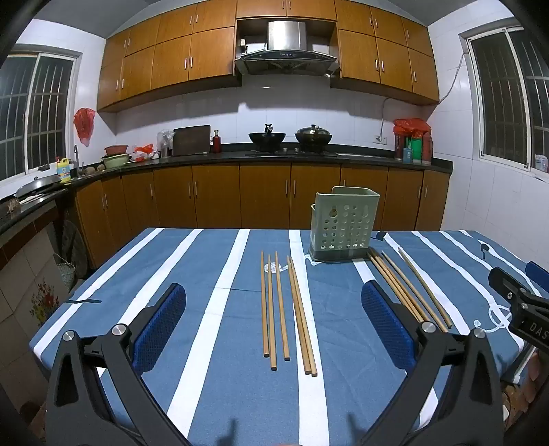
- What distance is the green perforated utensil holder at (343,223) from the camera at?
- ~16.0 inches.
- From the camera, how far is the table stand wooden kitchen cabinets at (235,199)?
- ~63.9 inches.
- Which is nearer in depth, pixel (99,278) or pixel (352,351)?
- Pixel (352,351).
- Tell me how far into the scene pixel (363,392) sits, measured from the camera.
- ~6.3 inches.
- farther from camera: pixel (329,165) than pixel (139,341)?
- Yep.
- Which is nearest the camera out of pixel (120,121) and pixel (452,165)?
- Pixel (452,165).
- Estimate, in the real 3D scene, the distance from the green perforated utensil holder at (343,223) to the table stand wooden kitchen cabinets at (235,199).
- ~51.4 inches.
